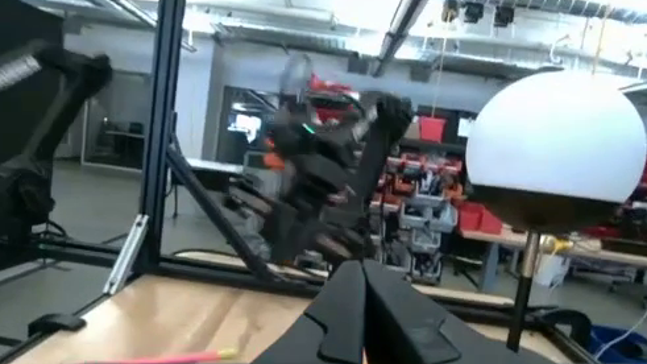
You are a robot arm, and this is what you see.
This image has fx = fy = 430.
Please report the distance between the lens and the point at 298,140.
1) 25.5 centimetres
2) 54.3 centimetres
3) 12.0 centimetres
2

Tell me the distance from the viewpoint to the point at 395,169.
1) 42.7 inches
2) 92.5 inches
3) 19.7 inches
2

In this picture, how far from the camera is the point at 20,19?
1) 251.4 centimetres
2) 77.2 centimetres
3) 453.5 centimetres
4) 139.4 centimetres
1

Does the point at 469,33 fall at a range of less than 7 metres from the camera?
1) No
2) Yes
2

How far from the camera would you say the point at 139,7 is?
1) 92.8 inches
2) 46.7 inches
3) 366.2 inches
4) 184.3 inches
4

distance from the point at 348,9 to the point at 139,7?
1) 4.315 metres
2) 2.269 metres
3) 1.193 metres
2

